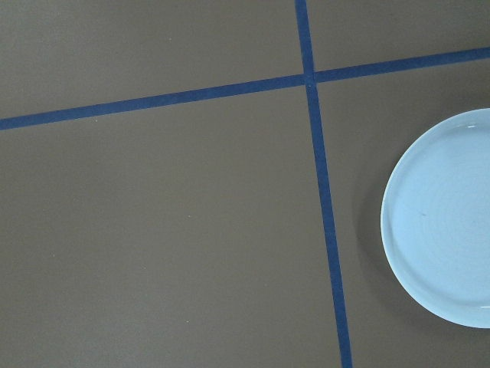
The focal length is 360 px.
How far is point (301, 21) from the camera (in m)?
0.324
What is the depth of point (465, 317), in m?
0.314
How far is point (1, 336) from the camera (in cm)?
35.8
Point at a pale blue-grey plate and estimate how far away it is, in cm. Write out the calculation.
Position in the image: (436, 199)
Edges: (435, 126), (435, 313)
Apparent size = 313 - 126 = 187 px
Actual size ≈ 16.3 cm
Depth = focal length · actual size / apparent size = 360 · 16.3 / 187 = 31.4 cm
